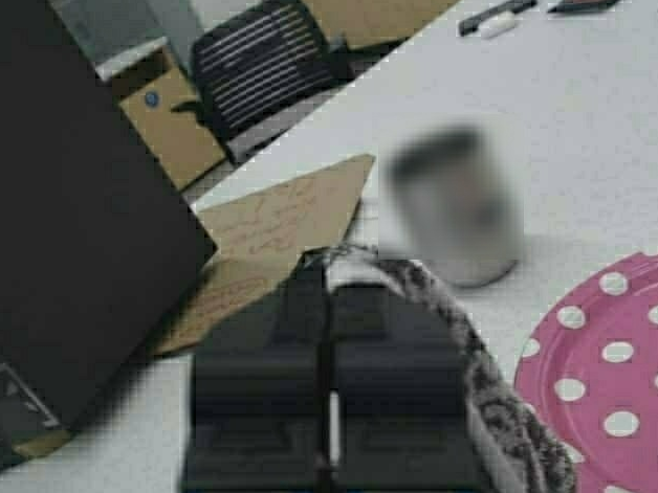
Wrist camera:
Q1. From the camera, how far is the spot at (108, 152)?
A1. Looks like 62.8 centimeters.

Q2. Quick one: depth of the spot at (508, 276)?
A2. Around 48.4 centimeters.

Q3. i need the depth for the spot at (59, 390)
A3. Roughly 52.9 centimeters.

Q4. Out of the spot at (649, 188) and the spot at (326, 163), which one is the farther away?
A4. The spot at (326, 163) sits farther back.

Q5. camera to the spot at (623, 384) distance pls
A5. 35.7 centimeters, roughly.

Q6. How far into the scene is the spot at (102, 305), counting from the camera?
A6. The depth is 58.1 centimeters.

